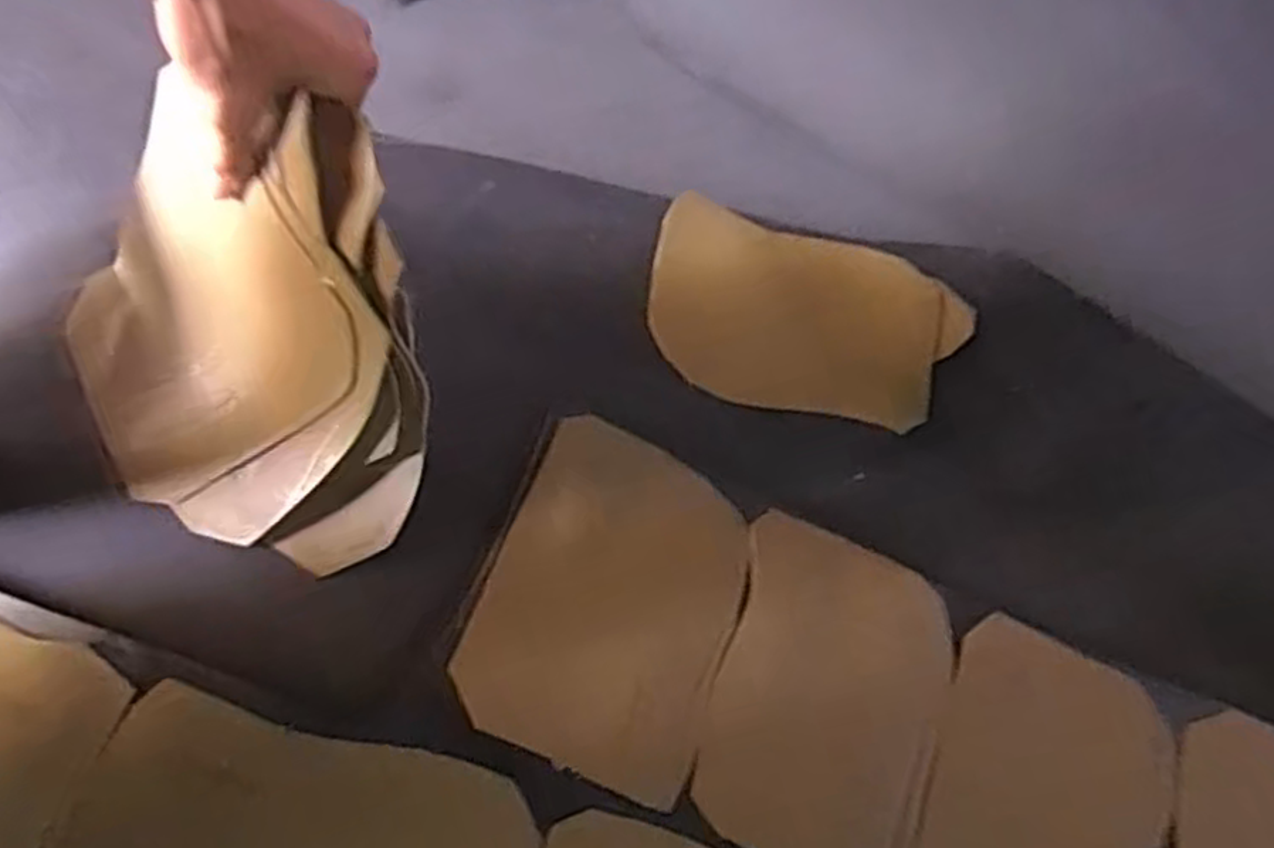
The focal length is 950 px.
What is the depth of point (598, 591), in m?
0.639
